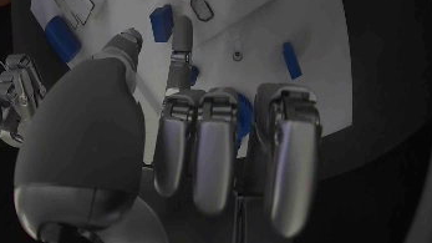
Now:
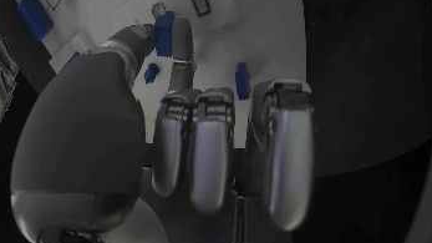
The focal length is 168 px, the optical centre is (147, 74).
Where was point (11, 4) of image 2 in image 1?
[37, 31]
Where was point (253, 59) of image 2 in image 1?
[296, 35]
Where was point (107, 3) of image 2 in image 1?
[141, 8]
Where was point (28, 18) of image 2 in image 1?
[55, 38]
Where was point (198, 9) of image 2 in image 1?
out of view
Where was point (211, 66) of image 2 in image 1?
[254, 54]
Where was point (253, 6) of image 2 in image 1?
out of view
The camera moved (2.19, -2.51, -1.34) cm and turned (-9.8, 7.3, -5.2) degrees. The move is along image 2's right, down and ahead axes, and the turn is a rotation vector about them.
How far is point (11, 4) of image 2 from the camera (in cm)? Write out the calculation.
In image 1: (37, 31)
Lens distortion: too large to triangulate
Estimated depth ≈ 29.4 cm
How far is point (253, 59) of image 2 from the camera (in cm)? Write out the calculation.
In image 1: (296, 35)
Lens distortion: too large to triangulate
Estimated depth ≈ 13.7 cm
